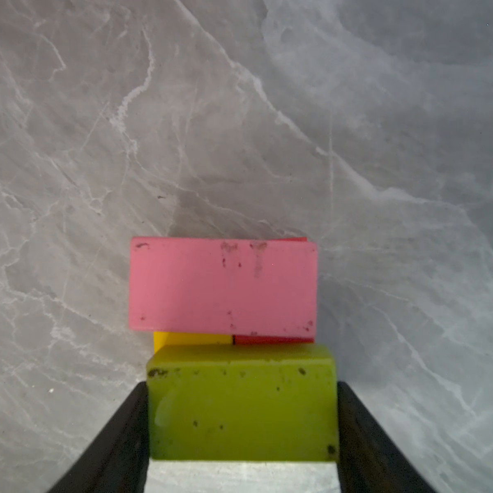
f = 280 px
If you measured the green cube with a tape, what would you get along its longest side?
It's 2 in long.

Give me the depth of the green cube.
Looks like 3 in.

